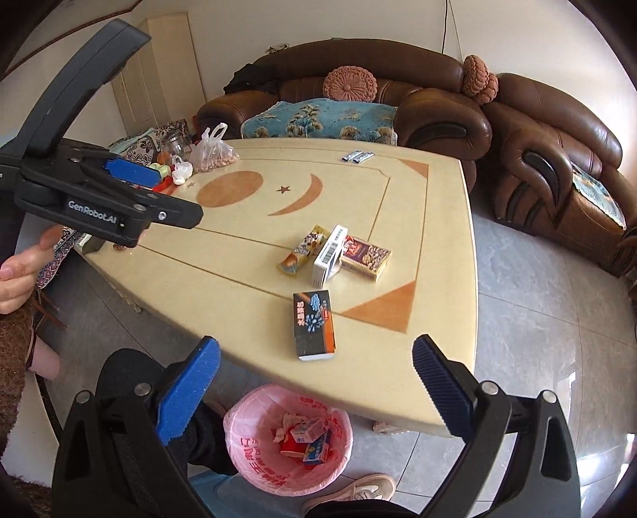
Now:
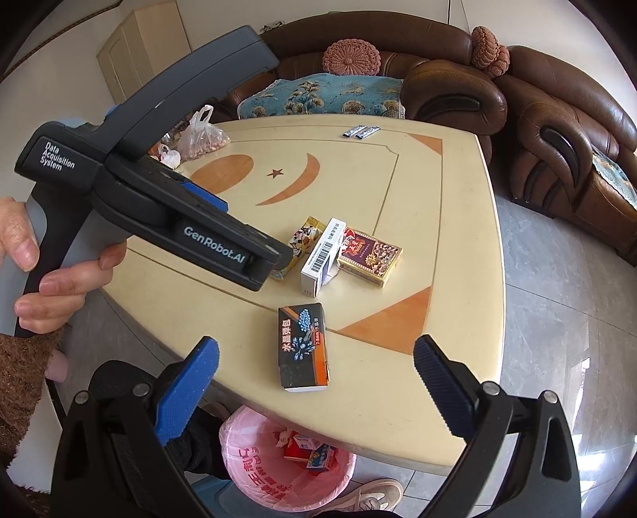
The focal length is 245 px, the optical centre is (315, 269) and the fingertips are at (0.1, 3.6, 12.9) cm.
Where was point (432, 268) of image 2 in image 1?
[416, 266]
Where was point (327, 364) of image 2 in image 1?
[334, 336]
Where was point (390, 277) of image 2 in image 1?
[382, 273]
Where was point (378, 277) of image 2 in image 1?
[372, 272]
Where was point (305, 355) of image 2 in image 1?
[316, 328]
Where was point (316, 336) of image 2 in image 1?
[325, 313]
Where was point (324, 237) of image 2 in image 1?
[331, 239]
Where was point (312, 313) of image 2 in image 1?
[321, 297]
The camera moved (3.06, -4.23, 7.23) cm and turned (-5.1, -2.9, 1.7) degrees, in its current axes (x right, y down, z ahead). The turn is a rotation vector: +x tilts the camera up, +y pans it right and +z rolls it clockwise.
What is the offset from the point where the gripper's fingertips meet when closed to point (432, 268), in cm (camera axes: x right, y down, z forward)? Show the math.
Same point in image 1: (416, 266)
Lens distortion: small
With the camera's turn undone = (416, 266) rotated by (5.1, 2.9, -1.7) degrees = (431, 241)
Parallax in y = 241 - 268 = -27 px
Pixels from centre = 241 - 269 = -28 px
Depth = (focal length * move down - pixels from centre * move ahead) / parallax = (245 * (-4.23) - (-28) * 7.23) / (-27) = (-1036.35 - (-202.44)) / (-27) = -833.91 / (-27) = 30.9 cm
Right of the camera: about 16.1 cm
Down from the camera: about -0.1 cm
Offset = (right, down, depth) - fingertips = (16.1, -0.1, 30.9) - (0.1, 3.6, 12.9) = (16.0, -3.7, 18.0) cm
Would the fingertips close on that exact spot? no
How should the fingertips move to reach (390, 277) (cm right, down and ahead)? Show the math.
Same point in image 1: (382, 273)
Lens distortion: small
With the camera's turn undone = (382, 273) rotated by (5.1, 2.9, -1.7) degrees = (396, 249)
Parallax in y = 249 - 277 = -28 px
Pixels from centre = 249 - 269 = -20 px
Depth = (focal length * move down - pixels from centre * move ahead) / parallax = (245 * (-4.23) - (-20) * 7.23) / (-28) = (-1036.35 - (-144.6)) / (-28) = -891.75 / (-28) = 31.8 cm
Right of the camera: about 10.0 cm
Down from the camera: about 1.1 cm
Offset = (right, down, depth) - fingertips = (10.0, 1.1, 31.8) - (0.1, 3.6, 12.9) = (9.9, -2.5, 18.9) cm
Would the fingertips close on that exact spot? no
